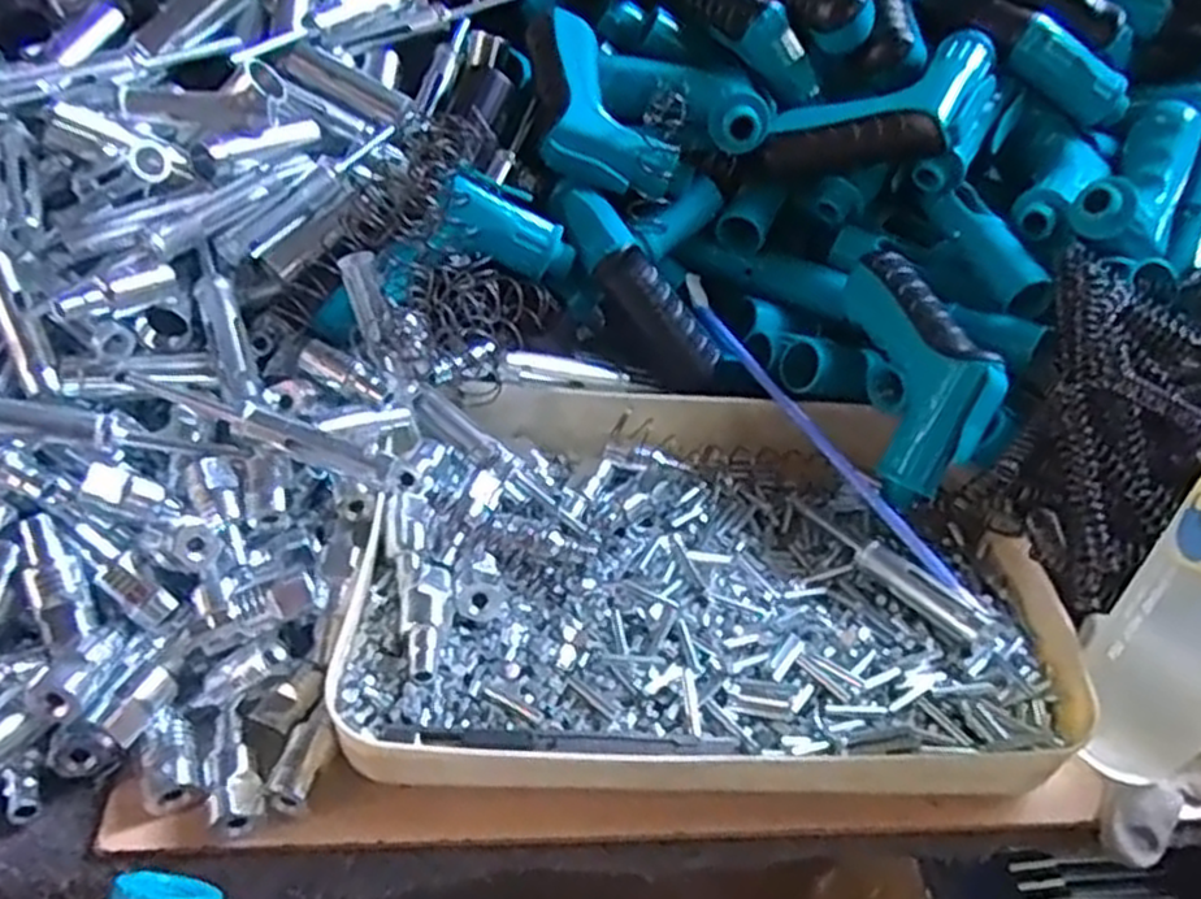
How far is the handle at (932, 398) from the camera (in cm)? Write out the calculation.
Edge pixels: (879, 249), (929, 499)
Real span: about 13.4 cm
Apparent span = sqrt((929 - 879)^2 + (499 - 249)^2) = 255 px
Focal length: about 930 px
Depth = focal length * real span / apparent span = 930 * 13.4 / 255 = 48.9 cm
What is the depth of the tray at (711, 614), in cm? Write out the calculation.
Edge pixels: (326, 679), (1095, 693)
Real span: about 37.5 cm
Apparent span = sqrt((1095 - 326)^2 + (693 - 679)^2) = 769 px
Depth = focal length * real span / apparent span = 930 * 37.5 / 769 = 45.4 cm
